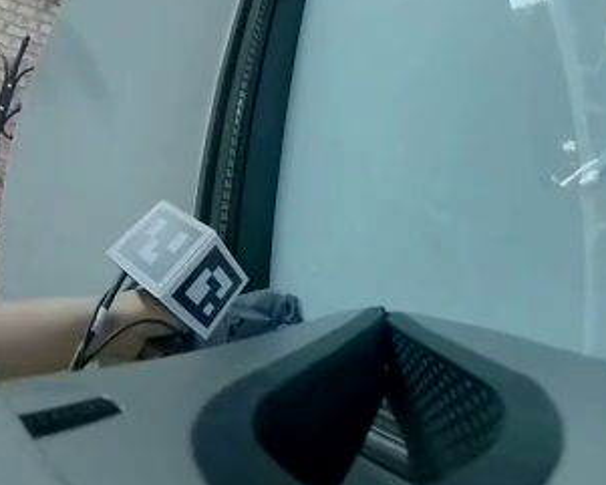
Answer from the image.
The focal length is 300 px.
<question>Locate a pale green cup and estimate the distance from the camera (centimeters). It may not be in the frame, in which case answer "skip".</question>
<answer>skip</answer>
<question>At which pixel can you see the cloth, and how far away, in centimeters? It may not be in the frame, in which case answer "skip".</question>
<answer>(262,308), 38.9 centimeters</answer>
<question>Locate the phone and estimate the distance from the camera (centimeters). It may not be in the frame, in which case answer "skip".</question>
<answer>skip</answer>
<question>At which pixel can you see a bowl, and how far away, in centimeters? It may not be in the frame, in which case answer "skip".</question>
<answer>skip</answer>
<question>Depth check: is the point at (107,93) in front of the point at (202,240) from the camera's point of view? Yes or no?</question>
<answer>no</answer>
